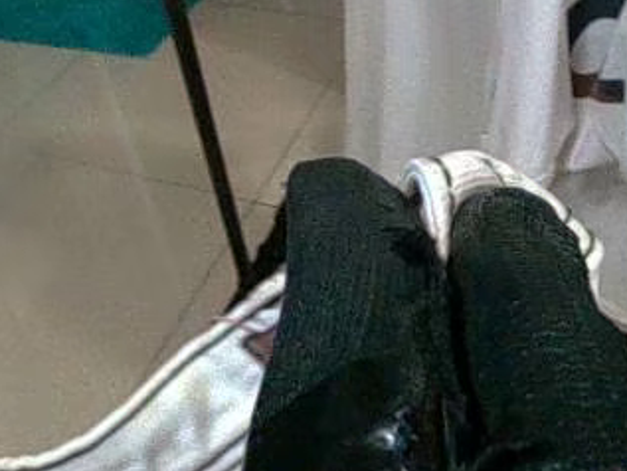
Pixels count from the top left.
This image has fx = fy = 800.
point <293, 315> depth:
7.0cm
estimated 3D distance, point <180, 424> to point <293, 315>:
9.5cm
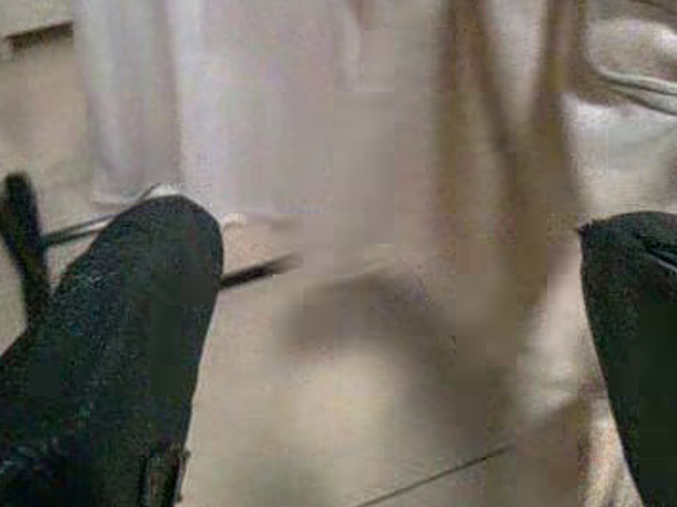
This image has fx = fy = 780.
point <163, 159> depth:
92.0cm
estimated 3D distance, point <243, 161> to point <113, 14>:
22.0cm
